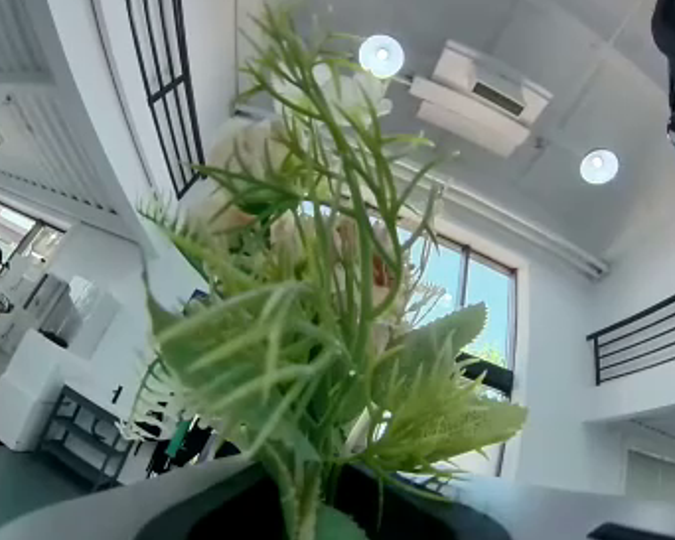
- So how far away from us is the spot at pixel [527, 251] in this picture in m?
= 4.70
- i need the depth for the spot at pixel [557, 282]
Measure in m.
= 4.48
- Distance from the spot at pixel [129, 125] to the spot at pixel [476, 73] in m?
= 3.59
- In this picture, how far from the camera is the spot at pixel [46, 278] in m?
= 2.35
- Find the distance between the spot at pixel [46, 420] and the spot at pixel [527, 251]. Measure in m.
= 6.72
- How far off is the spot at pixel [557, 282] from the spot at pixel [89, 85] in m?
= 6.18
- At what distance from the camera does the spot at pixel [89, 85] appear in m?
= 1.50
- Compare the depth of the spot at pixel [476, 73] and the spot at pixel [129, 125]. Which is farther?
= spot at pixel [476, 73]
